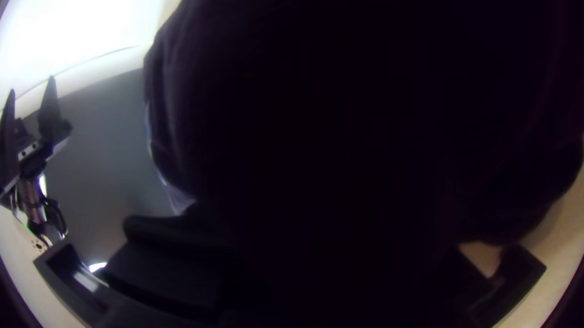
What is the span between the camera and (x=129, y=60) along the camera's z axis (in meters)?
0.81

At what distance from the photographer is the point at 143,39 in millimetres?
662

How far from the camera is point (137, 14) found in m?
0.47

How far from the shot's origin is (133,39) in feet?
2.04

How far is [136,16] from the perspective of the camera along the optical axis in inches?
18.96

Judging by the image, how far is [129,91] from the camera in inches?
41.30
